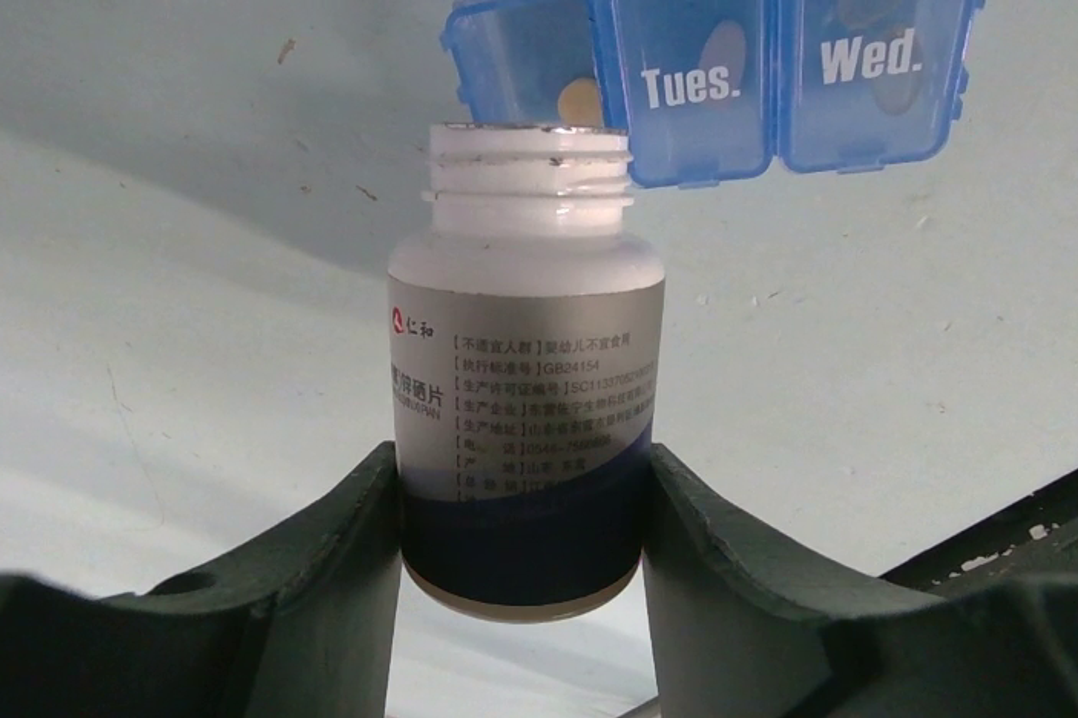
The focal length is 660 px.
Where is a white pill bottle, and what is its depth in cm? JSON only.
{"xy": [526, 284], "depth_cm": 10.0}
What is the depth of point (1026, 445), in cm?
19.1
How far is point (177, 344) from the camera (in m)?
0.235
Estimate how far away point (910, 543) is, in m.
0.238
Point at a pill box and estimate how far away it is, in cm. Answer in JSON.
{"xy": [742, 83], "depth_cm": 11.3}
